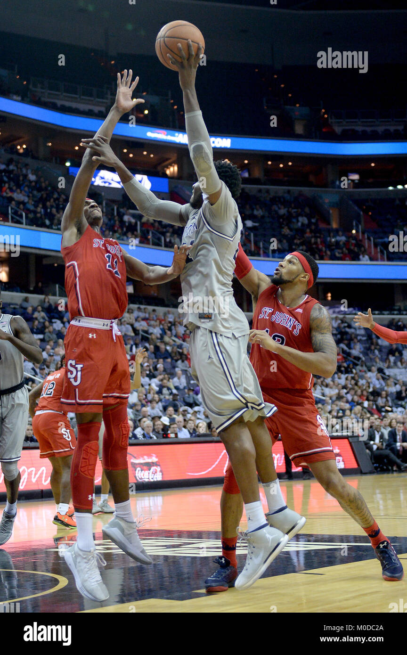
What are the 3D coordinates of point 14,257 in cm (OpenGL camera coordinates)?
(-796, 296, -2802)

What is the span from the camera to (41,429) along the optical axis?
851 centimetres

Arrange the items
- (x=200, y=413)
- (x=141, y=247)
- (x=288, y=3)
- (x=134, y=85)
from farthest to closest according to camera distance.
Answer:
(x=288, y=3) > (x=141, y=247) > (x=200, y=413) > (x=134, y=85)

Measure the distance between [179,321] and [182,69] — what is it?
20895 mm

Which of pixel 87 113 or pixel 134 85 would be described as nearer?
pixel 134 85

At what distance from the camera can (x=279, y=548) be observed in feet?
12.5

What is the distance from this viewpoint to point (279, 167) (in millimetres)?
36875

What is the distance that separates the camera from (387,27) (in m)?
33.9

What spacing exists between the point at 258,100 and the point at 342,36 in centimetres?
525

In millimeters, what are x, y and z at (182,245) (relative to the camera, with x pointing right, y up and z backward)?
(-134, 513, -4156)

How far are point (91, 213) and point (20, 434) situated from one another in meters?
2.95

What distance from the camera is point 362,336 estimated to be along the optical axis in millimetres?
28641

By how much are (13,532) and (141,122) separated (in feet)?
88.8

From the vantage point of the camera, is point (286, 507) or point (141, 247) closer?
point (286, 507)

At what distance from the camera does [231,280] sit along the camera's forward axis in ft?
13.9

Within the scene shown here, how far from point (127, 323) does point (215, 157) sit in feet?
48.3

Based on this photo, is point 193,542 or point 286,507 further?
point 193,542

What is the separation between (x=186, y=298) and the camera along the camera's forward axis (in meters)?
4.25

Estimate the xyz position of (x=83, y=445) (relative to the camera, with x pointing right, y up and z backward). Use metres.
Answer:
(-0.74, -0.73, -4.12)

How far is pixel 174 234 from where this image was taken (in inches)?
1170

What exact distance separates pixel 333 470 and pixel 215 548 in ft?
5.83

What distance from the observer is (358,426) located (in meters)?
19.3

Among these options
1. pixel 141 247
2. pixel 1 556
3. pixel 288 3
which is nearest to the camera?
pixel 1 556
